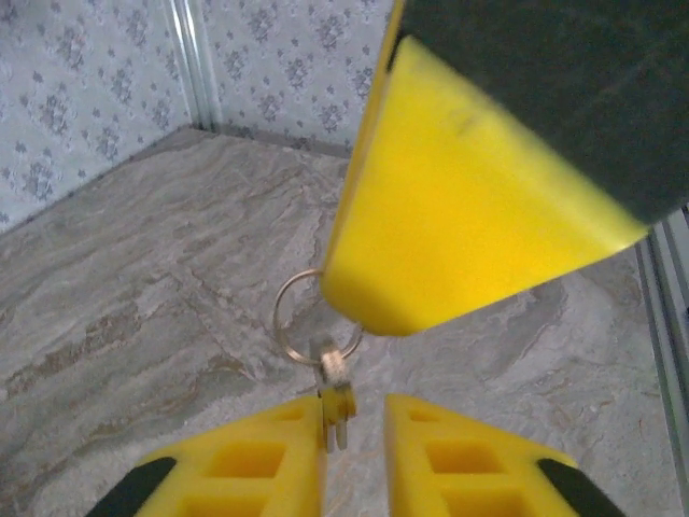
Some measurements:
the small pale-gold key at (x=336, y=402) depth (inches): 3.0
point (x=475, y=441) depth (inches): 2.8
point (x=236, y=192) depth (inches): 22.8
